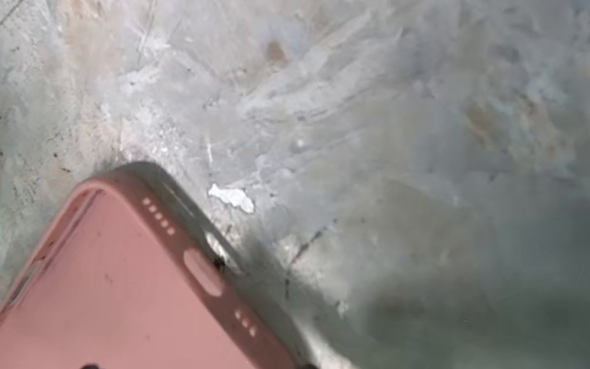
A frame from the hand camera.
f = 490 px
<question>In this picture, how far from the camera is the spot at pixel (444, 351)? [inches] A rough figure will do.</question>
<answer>Looks like 4 inches.</answer>
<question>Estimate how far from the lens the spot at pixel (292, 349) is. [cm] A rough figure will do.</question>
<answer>It's roughly 12 centimeters from the lens.</answer>
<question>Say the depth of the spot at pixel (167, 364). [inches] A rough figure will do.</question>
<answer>I'd say 5 inches.</answer>
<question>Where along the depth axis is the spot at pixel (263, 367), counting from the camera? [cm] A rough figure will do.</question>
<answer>About 11 centimeters.</answer>
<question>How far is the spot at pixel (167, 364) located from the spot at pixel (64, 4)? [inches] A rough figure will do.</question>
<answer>Best guess: 4 inches.</answer>
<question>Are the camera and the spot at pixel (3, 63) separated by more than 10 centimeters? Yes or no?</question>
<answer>yes</answer>
